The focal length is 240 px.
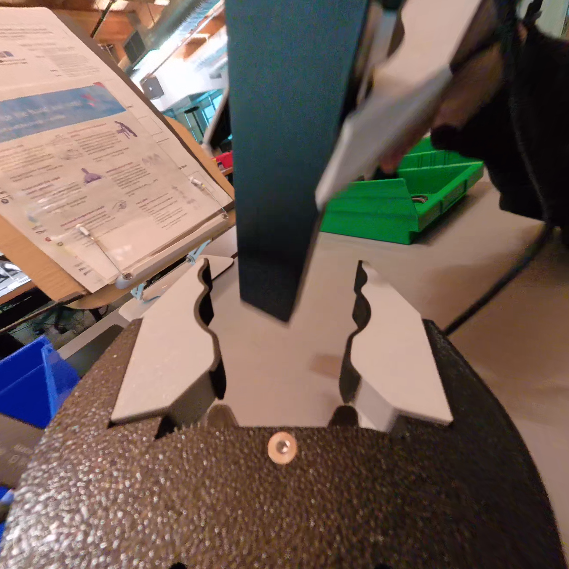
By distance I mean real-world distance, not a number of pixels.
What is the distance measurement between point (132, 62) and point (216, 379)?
644.5 cm

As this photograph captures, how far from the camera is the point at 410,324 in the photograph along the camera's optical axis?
87 millimetres

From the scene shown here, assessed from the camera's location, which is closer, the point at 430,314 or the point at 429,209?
the point at 430,314

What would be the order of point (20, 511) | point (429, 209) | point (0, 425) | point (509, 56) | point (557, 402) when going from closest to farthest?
point (20, 511)
point (509, 56)
point (557, 402)
point (0, 425)
point (429, 209)

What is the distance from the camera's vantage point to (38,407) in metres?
0.261

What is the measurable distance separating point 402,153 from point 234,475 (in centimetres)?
14.8

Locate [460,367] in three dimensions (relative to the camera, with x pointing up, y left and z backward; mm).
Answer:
(-25, -53, -72)

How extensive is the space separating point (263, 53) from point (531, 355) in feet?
0.860

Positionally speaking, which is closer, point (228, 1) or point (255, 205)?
point (228, 1)

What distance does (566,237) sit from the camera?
251mm

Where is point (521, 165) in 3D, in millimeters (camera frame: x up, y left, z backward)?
(93, -186, -188)

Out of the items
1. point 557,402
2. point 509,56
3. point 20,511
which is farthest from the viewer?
point 557,402

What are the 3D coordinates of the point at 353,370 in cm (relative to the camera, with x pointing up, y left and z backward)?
(-2.6, -2.0, -7.1)

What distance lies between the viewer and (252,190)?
4.52 inches

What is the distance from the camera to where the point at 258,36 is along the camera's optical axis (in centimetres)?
7.6

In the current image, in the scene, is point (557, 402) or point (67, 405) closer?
point (67, 405)

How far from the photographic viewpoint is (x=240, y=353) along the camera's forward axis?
0.290 m

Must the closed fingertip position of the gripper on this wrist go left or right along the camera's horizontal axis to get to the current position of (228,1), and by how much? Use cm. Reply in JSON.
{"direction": "left", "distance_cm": 1.7}

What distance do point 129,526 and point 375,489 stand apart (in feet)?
0.142

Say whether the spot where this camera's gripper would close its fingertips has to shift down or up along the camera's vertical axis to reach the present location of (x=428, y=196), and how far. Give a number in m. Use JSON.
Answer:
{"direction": "up", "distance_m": 0.158}

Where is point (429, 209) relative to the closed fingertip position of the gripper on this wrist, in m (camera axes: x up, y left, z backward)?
(0.088, -0.199, -0.176)

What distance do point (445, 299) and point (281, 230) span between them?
0.740ft

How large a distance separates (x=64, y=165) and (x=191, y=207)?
0.171 m

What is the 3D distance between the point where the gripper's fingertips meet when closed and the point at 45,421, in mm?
333

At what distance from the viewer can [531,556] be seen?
1.59 inches

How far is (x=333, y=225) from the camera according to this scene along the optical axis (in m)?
0.458

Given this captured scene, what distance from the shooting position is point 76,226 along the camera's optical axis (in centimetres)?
32.3
